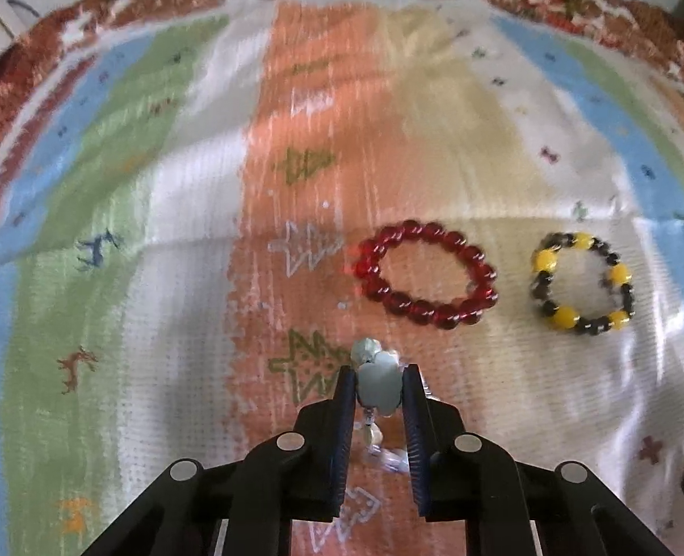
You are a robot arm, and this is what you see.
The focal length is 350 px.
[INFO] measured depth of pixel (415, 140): 23.5 centimetres
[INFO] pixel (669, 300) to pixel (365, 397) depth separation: 5.7 centimetres
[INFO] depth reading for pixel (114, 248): 19.2 centimetres
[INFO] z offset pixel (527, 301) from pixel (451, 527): 5.5 centimetres
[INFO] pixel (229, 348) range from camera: 16.4 centimetres
